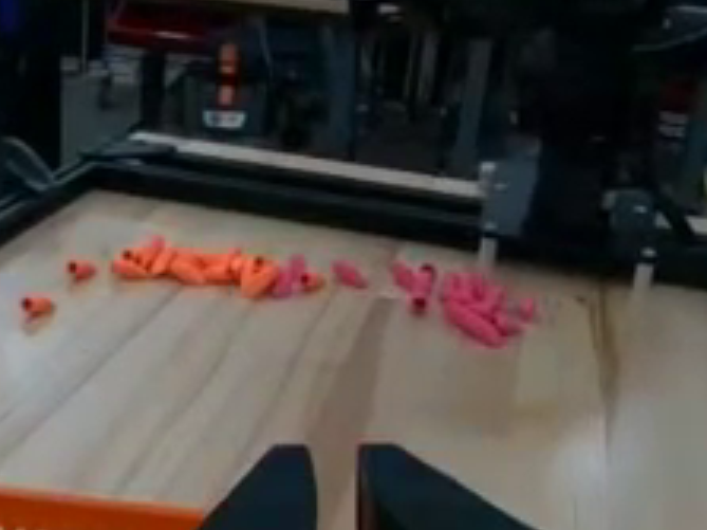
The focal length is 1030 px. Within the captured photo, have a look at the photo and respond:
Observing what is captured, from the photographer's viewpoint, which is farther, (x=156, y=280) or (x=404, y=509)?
(x=156, y=280)

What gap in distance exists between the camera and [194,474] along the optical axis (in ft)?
1.459

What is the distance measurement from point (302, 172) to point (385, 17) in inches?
9.16

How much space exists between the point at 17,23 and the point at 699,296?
287.9cm

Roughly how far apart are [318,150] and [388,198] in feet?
7.651

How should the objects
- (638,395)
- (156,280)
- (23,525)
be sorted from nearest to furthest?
(23,525) < (638,395) < (156,280)

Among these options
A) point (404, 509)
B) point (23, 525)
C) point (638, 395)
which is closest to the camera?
point (404, 509)

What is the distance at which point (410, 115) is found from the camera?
142.06 inches

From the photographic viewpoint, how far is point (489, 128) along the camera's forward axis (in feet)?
10.456

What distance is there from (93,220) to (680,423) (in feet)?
1.375

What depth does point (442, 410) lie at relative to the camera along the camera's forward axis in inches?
20.80

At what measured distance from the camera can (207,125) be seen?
8.675ft

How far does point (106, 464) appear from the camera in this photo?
1.447 feet

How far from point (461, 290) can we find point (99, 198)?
0.293 metres

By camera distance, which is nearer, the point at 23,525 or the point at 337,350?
the point at 23,525

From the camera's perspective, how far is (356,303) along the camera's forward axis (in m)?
0.647

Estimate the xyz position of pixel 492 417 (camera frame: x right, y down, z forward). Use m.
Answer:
(0.070, 0.078, 0.528)

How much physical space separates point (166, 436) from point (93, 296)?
168 mm

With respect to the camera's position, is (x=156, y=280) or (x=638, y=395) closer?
(x=638, y=395)

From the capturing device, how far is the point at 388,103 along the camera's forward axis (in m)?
3.608

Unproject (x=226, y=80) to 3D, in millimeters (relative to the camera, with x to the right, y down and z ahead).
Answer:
(-341, -486, 2735)

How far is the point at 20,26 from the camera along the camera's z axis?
316.2 centimetres

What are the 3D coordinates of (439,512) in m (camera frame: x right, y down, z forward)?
(0.007, 0.021, 0.087)
